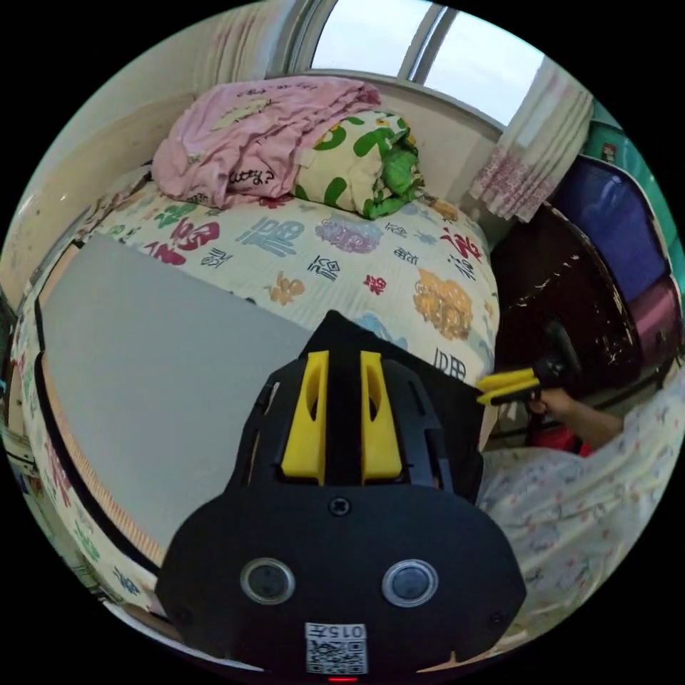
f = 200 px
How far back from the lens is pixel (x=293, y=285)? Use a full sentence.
Pixel (x=293, y=285) lies at roughly 17.5 inches from the camera.
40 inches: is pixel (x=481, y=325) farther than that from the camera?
no
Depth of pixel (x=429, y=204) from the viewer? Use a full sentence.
The z-distance from the camera to pixel (x=429, y=204) is 35.4 inches.
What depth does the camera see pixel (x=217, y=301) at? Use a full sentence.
The camera is separated from pixel (x=217, y=301) by 15.3 inches.
